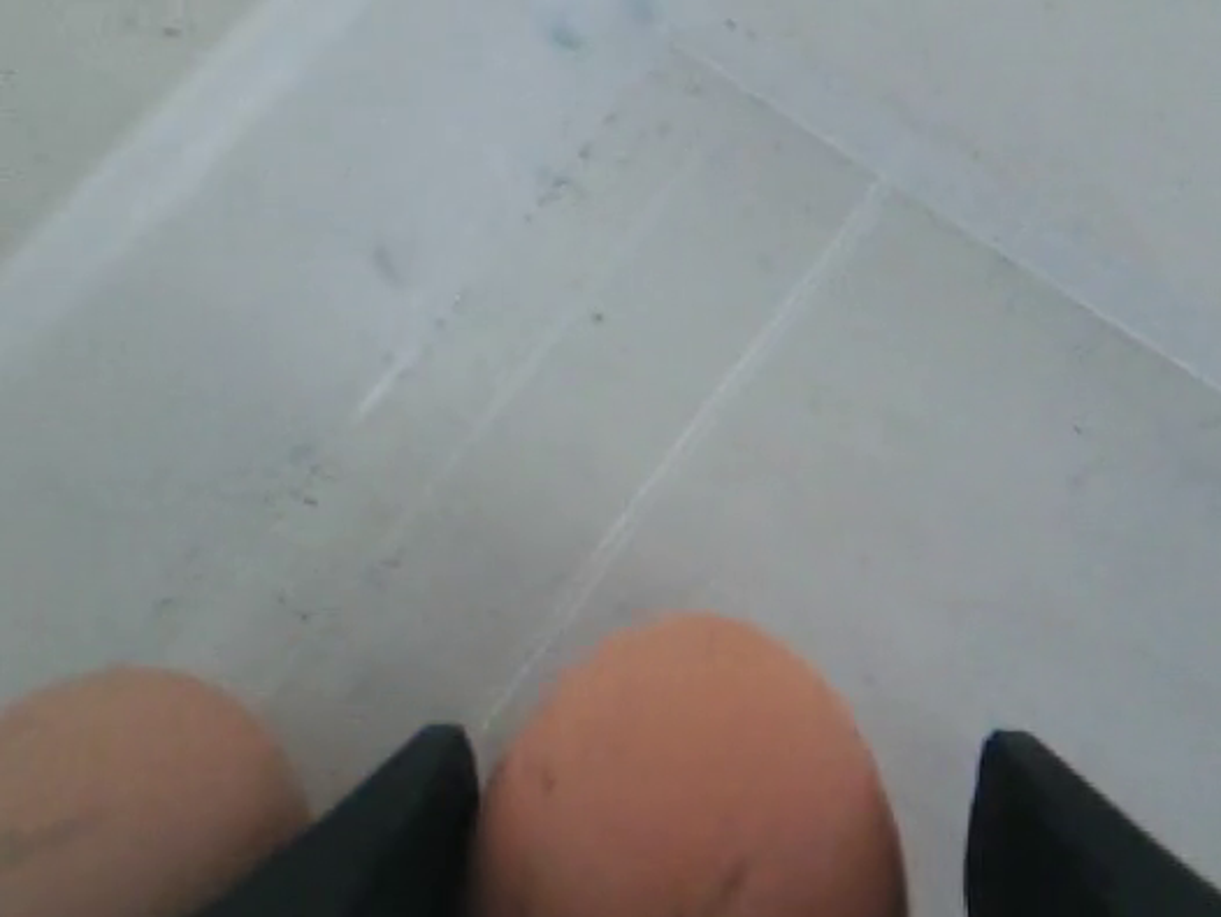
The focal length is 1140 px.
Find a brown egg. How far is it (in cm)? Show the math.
Pixel: (688, 906)
Edges: (474, 862), (901, 862)
Size in the image = 901 - 474 = 427 px
True size ≈ 3.8 cm
Distance from the camera = focal length * true size / size in the image = 1140 * 3.8 / 427 = 10.1 cm
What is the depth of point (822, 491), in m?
0.15
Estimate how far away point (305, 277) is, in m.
0.16
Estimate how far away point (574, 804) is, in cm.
9.8
